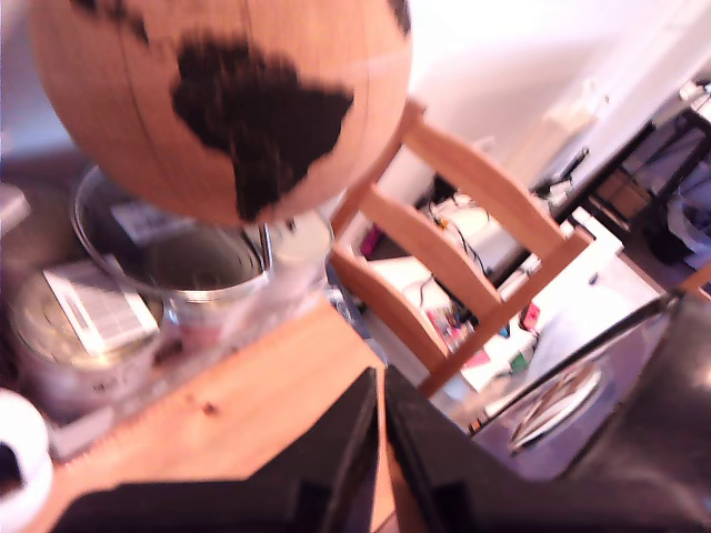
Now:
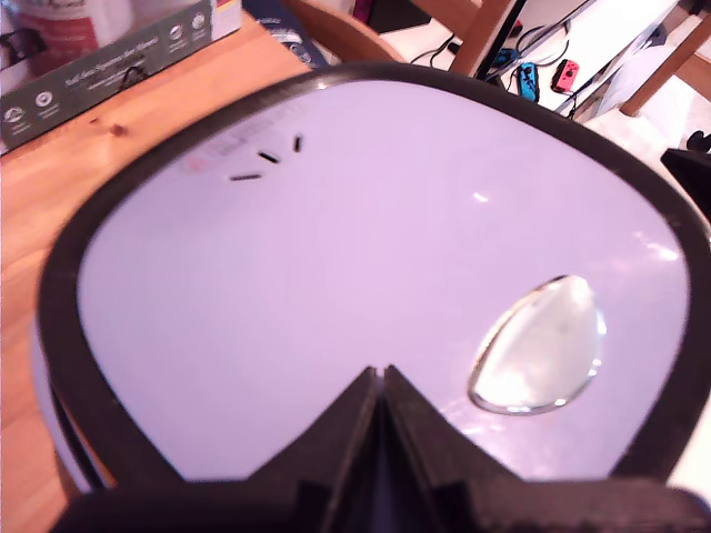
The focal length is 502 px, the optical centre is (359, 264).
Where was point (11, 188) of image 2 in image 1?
[108, 472]
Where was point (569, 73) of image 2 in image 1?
[533, 315]
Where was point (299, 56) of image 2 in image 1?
[344, 314]
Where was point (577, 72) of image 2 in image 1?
[539, 314]
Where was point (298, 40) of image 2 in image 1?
[341, 297]
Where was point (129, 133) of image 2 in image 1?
[218, 413]
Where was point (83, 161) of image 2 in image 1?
[176, 443]
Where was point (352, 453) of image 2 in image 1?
on the gripper
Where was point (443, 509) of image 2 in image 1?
on the gripper
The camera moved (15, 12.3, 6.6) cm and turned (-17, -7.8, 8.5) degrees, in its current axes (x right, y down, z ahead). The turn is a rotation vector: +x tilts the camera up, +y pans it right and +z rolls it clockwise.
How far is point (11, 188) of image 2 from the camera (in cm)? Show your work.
Match in image 1: (108, 472)
Lens distortion: small
Without the rotation = (108, 472) rotated by (17, 7.8, -8.5) degrees = (223, 332)
Shift in x = 223 - 11 = 212 px
Pixels from centre = 223 - 359 = -136 px
Depth = (focal length * move right - pixels from centre * move ahead) / shift = (502 * 15 - (-136) * 6.6) / 212 = (7530 - (-897.6)) / 212 = 8427.6 / 212 = 39.8 cm
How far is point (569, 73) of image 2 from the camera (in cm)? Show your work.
Match in image 1: (533, 315)
Lens distortion: small
Without the rotation = (533, 315) rotated by (17, 7.8, -8.5) degrees = (614, 129)
Shift in y = 129 - 73 = 56 px
Pixels from centre = 129 - 264 = -135 px
Depth = (focal length * move down - pixels from centre * move ahead) / shift = (502 * 12.3 - (-135) * 6.6) / 56 = (6174.6 - (-891)) / 56 = 7065.6 / 56 = 126.2 cm
